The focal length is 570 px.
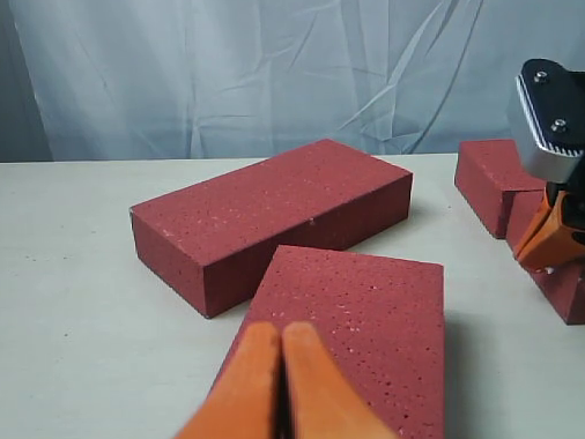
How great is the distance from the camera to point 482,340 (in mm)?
414

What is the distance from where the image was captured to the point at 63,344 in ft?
1.34

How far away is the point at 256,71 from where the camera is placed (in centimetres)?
71.1

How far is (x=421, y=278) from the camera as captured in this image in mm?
392

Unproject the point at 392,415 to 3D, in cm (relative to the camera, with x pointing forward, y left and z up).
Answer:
(28.9, -5.0, -9.8)

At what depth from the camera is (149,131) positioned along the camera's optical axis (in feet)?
2.48

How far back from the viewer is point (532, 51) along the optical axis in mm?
704

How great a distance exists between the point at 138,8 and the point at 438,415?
58.0 centimetres

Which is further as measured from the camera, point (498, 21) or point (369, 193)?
point (498, 21)

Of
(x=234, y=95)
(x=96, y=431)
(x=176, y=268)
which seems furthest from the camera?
(x=234, y=95)

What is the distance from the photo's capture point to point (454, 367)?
0.39m

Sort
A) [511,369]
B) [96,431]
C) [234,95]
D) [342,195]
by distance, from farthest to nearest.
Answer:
[234,95] → [342,195] → [511,369] → [96,431]

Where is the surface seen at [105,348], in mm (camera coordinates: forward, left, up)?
(405, 134, -92)

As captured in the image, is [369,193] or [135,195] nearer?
[369,193]

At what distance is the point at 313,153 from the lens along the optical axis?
0.59m

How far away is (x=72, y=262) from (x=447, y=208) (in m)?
0.37

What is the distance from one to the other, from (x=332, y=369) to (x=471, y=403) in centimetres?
30.0

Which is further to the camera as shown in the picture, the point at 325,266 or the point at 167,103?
the point at 167,103

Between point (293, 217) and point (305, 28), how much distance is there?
1.041ft

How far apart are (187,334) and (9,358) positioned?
124mm

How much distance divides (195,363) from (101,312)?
0.10 meters

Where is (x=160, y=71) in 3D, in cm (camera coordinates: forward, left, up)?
(71.3, 16.7, 18.7)

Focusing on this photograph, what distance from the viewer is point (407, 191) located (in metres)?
0.55
